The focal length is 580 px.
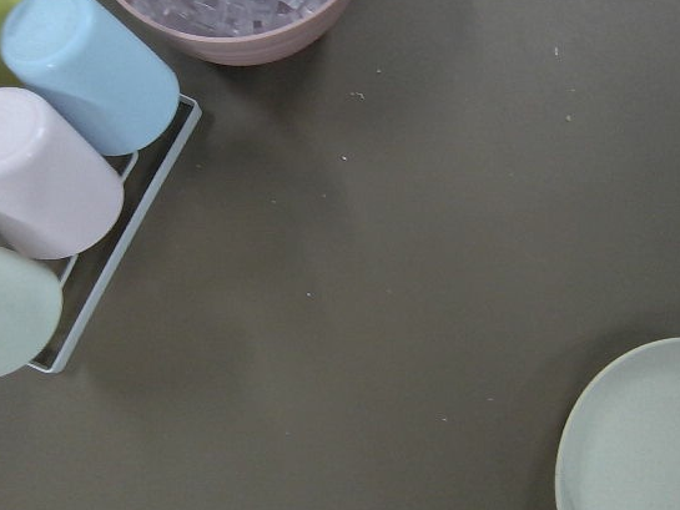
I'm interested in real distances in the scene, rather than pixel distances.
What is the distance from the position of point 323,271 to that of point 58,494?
0.240 metres

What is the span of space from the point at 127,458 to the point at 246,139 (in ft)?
0.817

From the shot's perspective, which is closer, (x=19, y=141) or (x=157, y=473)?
(x=19, y=141)

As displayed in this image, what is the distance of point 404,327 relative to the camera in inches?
16.74

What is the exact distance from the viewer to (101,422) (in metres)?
0.414

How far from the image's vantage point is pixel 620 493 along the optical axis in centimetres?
39.9

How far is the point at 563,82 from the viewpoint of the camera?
0.463 metres

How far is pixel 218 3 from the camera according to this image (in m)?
0.421

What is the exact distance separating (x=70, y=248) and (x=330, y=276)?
0.177 m

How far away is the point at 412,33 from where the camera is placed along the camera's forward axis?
18.60 inches

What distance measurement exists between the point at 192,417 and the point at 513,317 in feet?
0.794

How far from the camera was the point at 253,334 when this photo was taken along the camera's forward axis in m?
0.425

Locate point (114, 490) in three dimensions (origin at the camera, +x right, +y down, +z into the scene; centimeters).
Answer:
(-15.6, 16.3, 40.5)

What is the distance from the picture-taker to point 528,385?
41.7cm

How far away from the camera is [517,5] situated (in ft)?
1.564

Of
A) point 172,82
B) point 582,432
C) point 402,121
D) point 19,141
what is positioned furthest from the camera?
point 402,121

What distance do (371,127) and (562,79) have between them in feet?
0.525

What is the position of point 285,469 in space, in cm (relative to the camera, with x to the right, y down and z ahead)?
(-3.8, 14.9, 40.7)

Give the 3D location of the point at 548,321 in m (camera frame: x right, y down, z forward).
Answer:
(0.153, 0.049, 0.426)

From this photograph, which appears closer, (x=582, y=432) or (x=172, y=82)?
(x=172, y=82)

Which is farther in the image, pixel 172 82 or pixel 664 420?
pixel 664 420

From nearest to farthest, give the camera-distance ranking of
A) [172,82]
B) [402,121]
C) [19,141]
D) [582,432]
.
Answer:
[19,141] → [172,82] → [582,432] → [402,121]

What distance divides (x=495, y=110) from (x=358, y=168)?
0.393 ft
